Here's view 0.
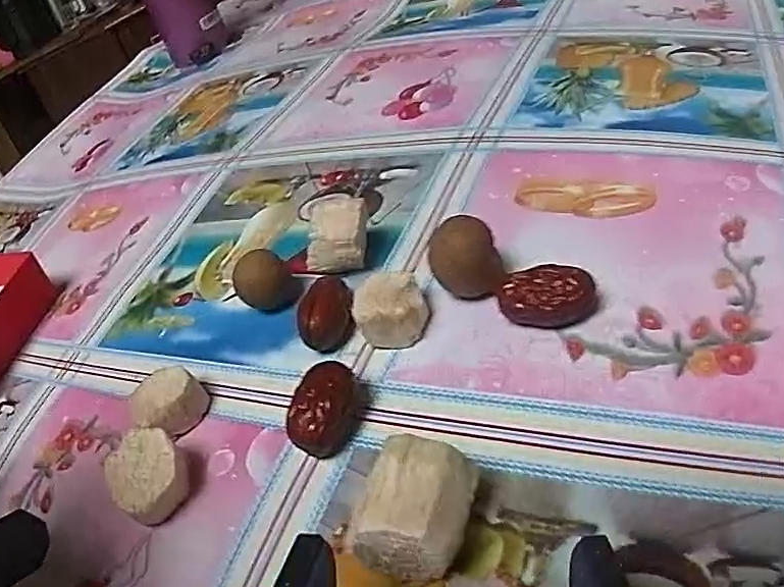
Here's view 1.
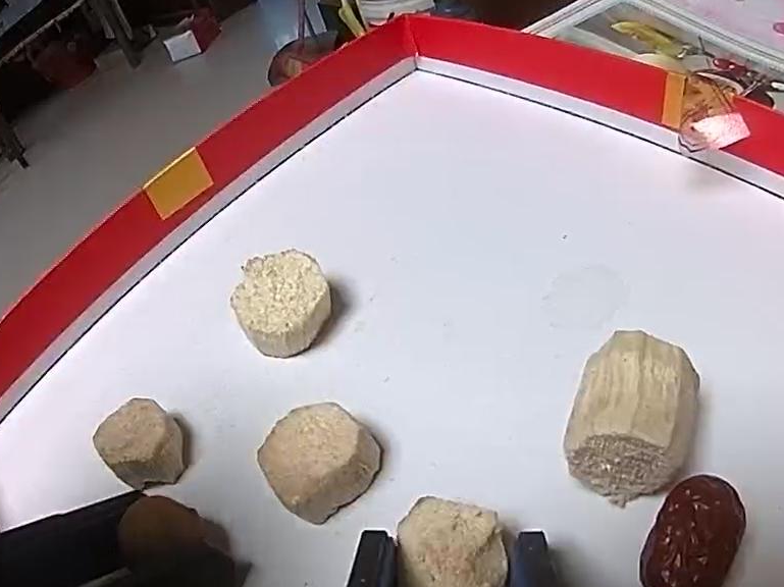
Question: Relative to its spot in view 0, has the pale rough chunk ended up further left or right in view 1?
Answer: Right

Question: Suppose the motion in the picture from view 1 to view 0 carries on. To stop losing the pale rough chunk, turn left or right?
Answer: Left

